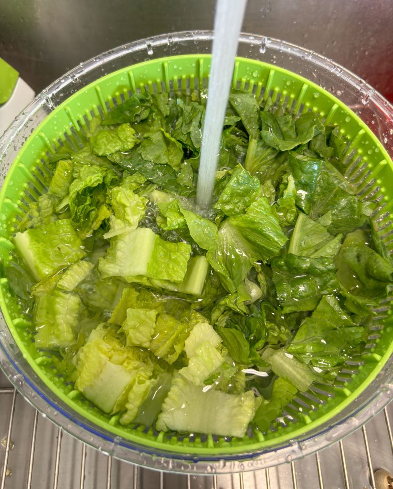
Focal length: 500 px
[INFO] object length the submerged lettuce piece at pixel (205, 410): 5.8 centimetres
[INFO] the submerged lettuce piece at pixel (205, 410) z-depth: 32.1 centimetres
